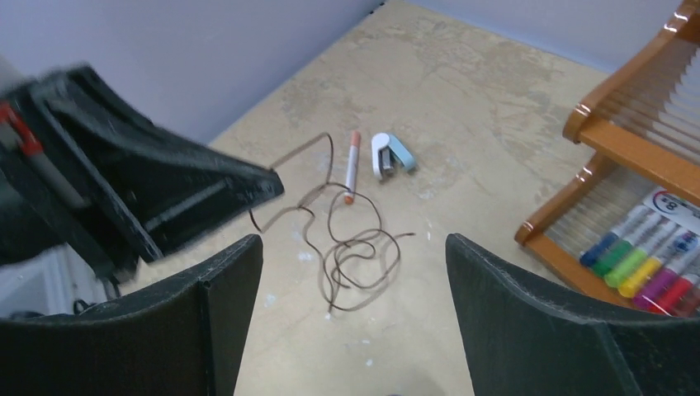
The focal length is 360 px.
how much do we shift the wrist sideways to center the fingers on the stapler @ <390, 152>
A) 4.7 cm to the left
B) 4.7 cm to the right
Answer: B) 4.7 cm to the right
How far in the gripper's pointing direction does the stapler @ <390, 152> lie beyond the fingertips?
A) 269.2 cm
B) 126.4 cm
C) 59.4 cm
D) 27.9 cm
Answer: D) 27.9 cm
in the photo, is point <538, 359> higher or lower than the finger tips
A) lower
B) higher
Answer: A) lower
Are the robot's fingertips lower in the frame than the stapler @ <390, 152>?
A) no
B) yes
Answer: B) yes
